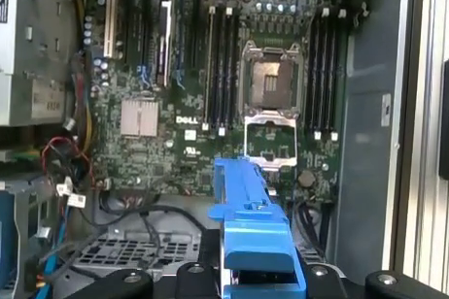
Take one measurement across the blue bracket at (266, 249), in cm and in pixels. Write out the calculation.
Actual span ≈ 1.9 cm
Edge pixels: (223, 256), (293, 245)
Span in the image = √((293 - 223)² + (256 - 245)²) = 71 px
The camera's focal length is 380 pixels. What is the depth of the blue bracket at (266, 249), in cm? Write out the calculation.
Distance = focal length × actual span / span in the image = 380 × 1.9 / 71 = 10.2 cm
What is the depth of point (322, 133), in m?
0.469
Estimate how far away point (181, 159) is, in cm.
47.0
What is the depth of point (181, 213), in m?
0.477
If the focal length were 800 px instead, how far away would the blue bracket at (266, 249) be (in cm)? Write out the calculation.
Distance = focal length × actual span / span in the image = 800 × 1.9 / 71 = 21.4 cm
